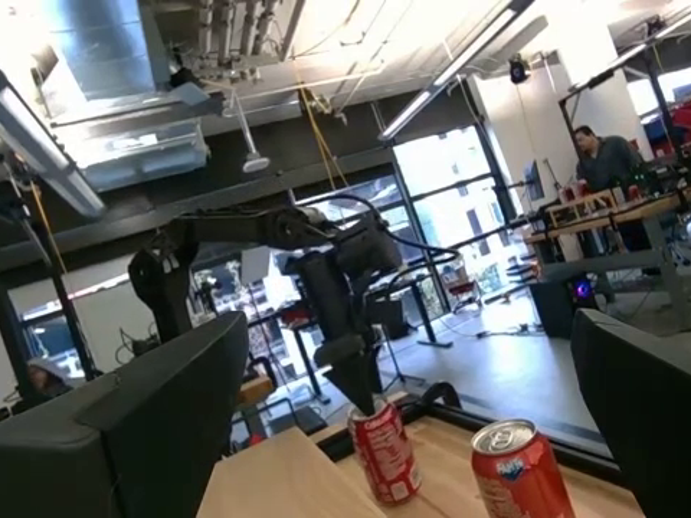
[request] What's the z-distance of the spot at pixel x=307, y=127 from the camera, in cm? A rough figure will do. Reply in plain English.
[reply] Along the camera's viewing axis, the spot at pixel x=307, y=127 is 499 centimetres out.
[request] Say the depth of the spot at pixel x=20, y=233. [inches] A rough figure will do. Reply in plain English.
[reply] In camera coordinates, the spot at pixel x=20, y=233 has a depth of 147 inches.
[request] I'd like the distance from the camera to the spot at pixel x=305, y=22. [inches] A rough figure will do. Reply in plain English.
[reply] The spot at pixel x=305, y=22 lies at roughly 136 inches from the camera.
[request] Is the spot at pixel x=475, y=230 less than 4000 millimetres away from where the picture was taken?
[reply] no
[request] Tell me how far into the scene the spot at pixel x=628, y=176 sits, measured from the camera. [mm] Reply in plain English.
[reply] The spot at pixel x=628, y=176 is at a depth of 3116 millimetres.
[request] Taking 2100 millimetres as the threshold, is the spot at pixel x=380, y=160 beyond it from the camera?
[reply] yes
